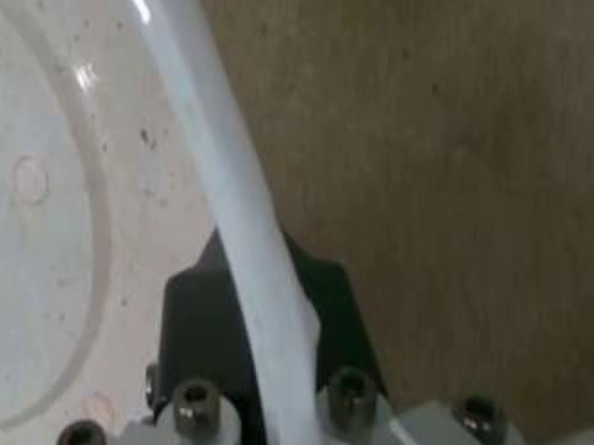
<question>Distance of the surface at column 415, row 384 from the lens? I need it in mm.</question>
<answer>765 mm</answer>
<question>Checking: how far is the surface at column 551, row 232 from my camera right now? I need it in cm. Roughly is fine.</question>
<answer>71 cm</answer>
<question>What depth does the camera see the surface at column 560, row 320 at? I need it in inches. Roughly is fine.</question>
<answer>28 in</answer>
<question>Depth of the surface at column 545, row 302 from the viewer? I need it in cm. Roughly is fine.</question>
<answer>72 cm</answer>
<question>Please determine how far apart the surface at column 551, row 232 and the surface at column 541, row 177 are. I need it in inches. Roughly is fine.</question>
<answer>2 in</answer>
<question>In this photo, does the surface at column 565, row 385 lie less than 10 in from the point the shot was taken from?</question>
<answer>No</answer>
